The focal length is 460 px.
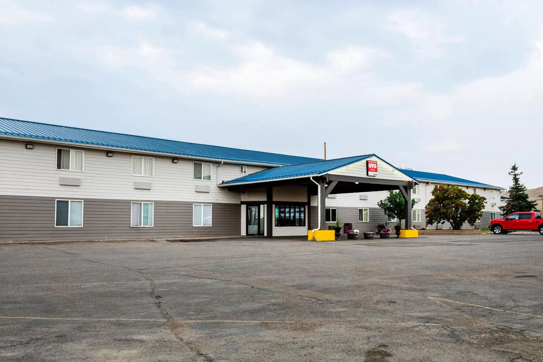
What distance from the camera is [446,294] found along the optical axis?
7.97 meters

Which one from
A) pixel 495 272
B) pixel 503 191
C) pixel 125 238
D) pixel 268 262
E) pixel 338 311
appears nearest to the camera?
pixel 338 311

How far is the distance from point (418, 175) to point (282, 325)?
133 feet

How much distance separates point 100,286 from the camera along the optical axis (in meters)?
8.73

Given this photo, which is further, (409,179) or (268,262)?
(409,179)

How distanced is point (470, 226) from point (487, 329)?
139ft

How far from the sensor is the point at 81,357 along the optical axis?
14.6 ft

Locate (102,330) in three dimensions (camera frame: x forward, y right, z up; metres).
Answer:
(5.48, -2.03, -1.80)

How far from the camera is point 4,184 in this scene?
2039 centimetres

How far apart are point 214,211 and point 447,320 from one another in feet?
72.3

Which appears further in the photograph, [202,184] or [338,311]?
[202,184]

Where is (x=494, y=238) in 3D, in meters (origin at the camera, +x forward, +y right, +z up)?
(25.58, 12.45, -3.22)

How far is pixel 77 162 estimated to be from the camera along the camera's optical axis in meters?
22.5

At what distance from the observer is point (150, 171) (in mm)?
24922

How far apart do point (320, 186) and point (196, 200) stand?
7731 mm

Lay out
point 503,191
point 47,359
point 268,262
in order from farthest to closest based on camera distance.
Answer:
point 503,191 → point 268,262 → point 47,359

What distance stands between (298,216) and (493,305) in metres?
24.1

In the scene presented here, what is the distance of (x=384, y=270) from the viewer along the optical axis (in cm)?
1120

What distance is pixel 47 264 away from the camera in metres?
12.1

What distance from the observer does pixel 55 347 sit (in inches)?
188

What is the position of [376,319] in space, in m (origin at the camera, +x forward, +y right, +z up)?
(6.10, 1.40, -1.84)

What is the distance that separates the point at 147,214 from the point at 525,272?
1885 centimetres

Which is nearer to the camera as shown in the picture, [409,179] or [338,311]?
[338,311]
